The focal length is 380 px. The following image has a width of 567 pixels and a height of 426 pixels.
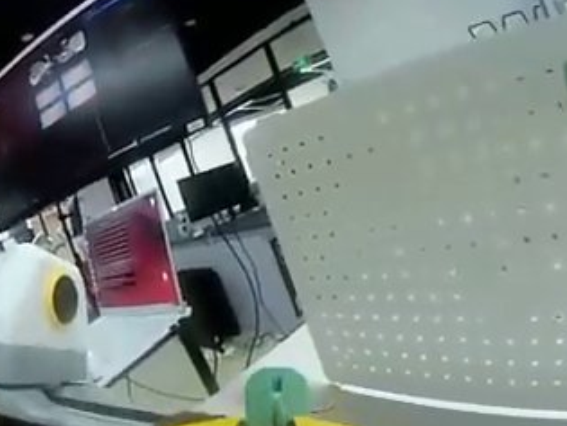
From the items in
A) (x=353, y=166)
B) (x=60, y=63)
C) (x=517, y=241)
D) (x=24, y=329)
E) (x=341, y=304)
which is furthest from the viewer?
(x=60, y=63)

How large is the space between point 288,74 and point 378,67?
1.653 metres

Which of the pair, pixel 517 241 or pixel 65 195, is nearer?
pixel 517 241

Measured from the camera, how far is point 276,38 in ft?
13.170

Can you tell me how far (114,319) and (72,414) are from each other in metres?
0.796

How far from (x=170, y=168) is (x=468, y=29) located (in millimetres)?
4718

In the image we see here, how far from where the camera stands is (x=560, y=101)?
222mm

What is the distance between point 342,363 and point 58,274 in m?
0.413

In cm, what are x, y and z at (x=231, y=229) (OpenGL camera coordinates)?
(-36.1, -11.2, -263.3)

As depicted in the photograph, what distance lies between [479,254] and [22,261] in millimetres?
337

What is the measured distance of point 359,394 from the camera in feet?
1.536

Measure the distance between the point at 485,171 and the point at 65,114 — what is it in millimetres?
706

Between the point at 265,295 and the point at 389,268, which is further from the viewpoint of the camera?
the point at 265,295

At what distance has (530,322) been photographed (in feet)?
0.943

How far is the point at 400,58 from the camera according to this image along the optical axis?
8.341 feet

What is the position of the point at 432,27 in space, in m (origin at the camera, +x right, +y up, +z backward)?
(1.076, 1.336, -2.352)

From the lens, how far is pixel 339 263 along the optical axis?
1.390ft

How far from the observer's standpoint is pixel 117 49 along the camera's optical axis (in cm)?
59.9

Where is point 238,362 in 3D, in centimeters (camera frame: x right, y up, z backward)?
(-29.1, -98.8, -237.6)

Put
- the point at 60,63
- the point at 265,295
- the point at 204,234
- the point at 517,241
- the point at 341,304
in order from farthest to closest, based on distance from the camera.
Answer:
the point at 204,234 → the point at 265,295 → the point at 60,63 → the point at 341,304 → the point at 517,241

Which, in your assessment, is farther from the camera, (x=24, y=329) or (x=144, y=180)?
(x=144, y=180)

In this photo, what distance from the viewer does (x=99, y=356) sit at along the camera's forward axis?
618 mm

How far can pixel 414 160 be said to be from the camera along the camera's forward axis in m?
0.325
